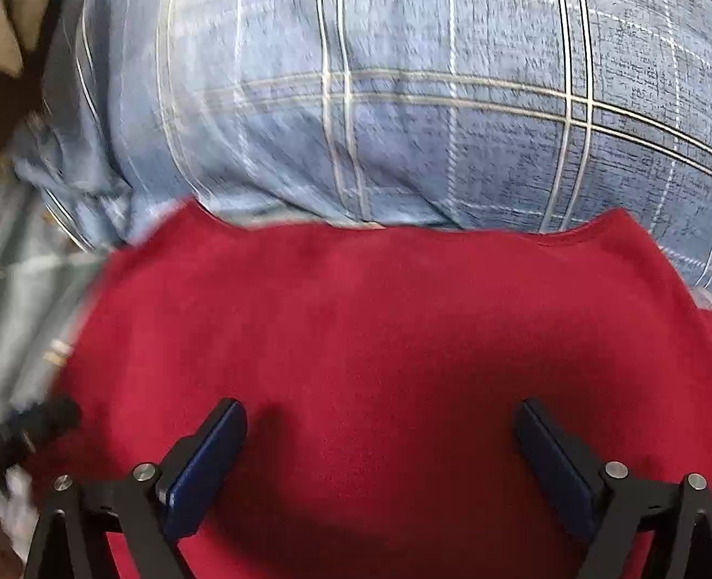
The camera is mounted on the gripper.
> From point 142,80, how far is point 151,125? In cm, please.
5.0
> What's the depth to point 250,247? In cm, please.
18.6
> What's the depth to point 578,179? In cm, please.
17.2
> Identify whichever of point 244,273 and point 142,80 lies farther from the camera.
point 142,80
